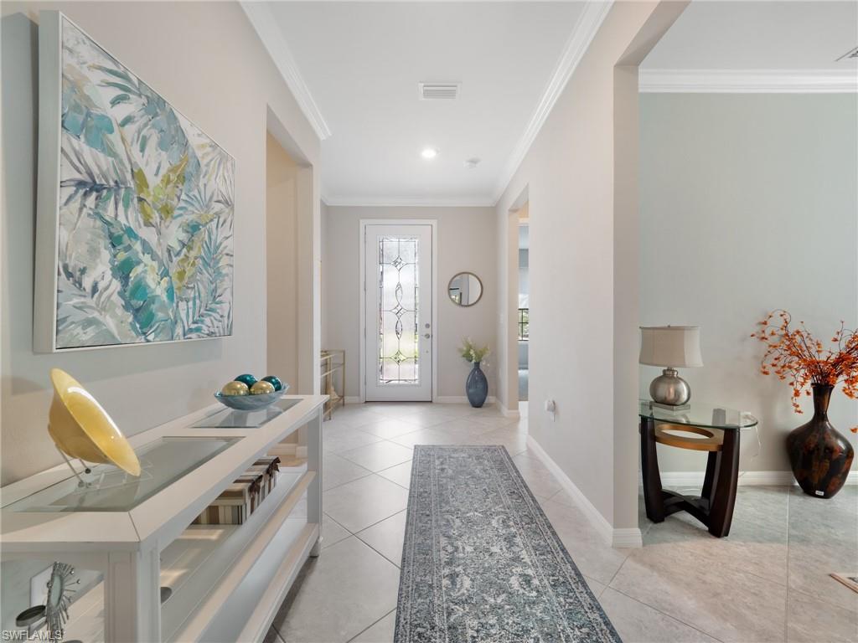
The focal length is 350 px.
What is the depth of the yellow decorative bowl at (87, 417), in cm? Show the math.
Edge pixels: (55, 368), (133, 476)
Real size ≈ 29.1 cm
Size in pixels = sqrt((133 - 55)^2 + (476 - 368)^2) = 133 px
Distance = focal length * real size / size in pixels = 350 * 29.1 / 133 = 76.6 cm
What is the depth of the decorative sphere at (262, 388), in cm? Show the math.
Edge pixels: (249, 391), (273, 385)
Real size ≈ 10.4 cm
Size in pixels = sqrt((273 - 249)^2 + (391 - 385)^2) = 25 px
Distance = focal length * real size / size in pixels = 350 * 10.4 / 25 = 145.6 cm
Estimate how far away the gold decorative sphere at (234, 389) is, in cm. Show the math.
Edge pixels: (220, 390), (249, 389)
Real size ≈ 11.4 cm
Size in pixels = sqrt((249 - 220)^2 + (390 - 389)^2) = 29 px
Distance = focal length * real size / size in pixels = 350 * 11.4 / 29 = 137.6 cm
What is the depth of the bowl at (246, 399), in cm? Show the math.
Edge pixels: (215, 398), (286, 390)
Real size ≈ 30.3 cm
Size in pixels = sqrt((286 - 215)^2 + (398 - 390)^2) = 71 px
Distance = focal length * real size / size in pixels = 350 * 30.3 / 71 = 149.4 cm
